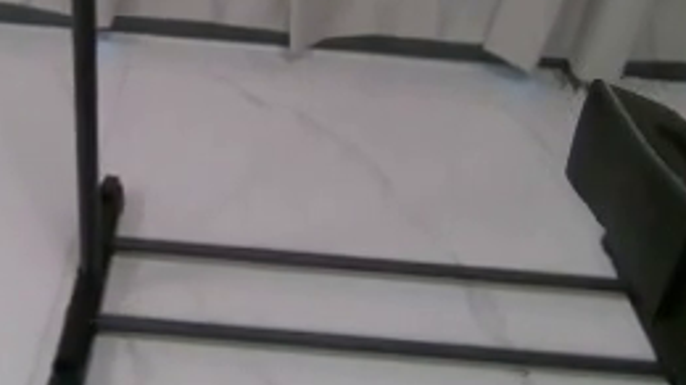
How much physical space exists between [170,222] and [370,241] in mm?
282

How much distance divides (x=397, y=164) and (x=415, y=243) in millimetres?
189

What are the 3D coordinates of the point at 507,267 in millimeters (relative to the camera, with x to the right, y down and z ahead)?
(216, 101, 1236)

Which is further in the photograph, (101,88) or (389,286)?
(101,88)

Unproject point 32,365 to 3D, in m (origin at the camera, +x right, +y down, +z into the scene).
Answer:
(-0.354, 0.200, 0.950)

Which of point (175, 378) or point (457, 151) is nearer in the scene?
point (175, 378)

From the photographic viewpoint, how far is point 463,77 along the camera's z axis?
5.439 feet

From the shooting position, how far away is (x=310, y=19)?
159.1 centimetres

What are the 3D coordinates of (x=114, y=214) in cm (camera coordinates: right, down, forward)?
(-31.2, 3.3, 114.8)

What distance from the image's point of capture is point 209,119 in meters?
1.421

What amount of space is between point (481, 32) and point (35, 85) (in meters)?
0.837

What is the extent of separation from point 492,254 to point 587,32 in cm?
58.3

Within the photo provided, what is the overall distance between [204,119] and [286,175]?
0.624 feet

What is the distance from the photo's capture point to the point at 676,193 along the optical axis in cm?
19.6

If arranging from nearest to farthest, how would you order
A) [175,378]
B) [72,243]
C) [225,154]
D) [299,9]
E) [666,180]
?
[666,180] < [175,378] < [72,243] < [225,154] < [299,9]

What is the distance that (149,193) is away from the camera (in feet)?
4.080

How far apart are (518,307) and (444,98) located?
0.520 meters

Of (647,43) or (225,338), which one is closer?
(225,338)

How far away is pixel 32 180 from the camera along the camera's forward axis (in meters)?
1.219

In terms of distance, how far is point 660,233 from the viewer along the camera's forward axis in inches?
7.83

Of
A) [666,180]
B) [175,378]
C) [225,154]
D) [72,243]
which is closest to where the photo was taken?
[666,180]

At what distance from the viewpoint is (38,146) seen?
128.7cm

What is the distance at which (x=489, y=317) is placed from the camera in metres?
1.154
